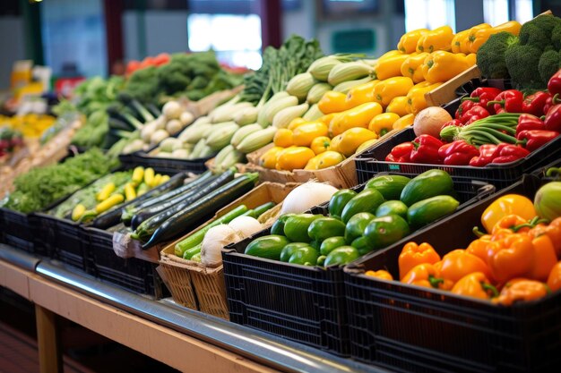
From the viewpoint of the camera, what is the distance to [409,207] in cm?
235

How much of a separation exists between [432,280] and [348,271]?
24 cm

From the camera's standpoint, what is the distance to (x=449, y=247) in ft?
7.23

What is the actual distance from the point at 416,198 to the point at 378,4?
7.11 m

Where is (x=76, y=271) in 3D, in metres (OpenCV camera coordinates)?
(-1.03, 0.43, 3.75)

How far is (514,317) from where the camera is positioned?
1.61 metres

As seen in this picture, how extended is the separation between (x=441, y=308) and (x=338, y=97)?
2.01 m

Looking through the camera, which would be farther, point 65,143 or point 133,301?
point 65,143

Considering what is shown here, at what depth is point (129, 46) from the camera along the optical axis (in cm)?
1309

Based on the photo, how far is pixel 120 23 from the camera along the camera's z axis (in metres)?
12.7

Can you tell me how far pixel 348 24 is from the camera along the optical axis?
30.8 ft

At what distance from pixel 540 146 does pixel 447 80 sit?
965 millimetres

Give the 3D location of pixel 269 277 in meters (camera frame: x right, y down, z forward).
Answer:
(-0.04, 0.29, 2.33)

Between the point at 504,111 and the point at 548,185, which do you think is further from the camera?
the point at 504,111

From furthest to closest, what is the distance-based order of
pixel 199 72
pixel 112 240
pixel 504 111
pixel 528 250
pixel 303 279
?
pixel 199 72, pixel 112 240, pixel 504 111, pixel 303 279, pixel 528 250

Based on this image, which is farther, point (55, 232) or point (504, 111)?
point (55, 232)

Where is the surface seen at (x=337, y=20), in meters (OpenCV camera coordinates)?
(0.74, -2.16, 9.60)

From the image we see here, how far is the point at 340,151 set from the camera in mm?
3285

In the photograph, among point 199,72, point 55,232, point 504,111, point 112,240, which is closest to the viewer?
point 504,111

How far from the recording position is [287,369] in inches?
86.0

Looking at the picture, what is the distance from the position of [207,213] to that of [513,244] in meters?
1.71

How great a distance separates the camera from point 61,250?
3969 mm

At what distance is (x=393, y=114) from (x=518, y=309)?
177 cm
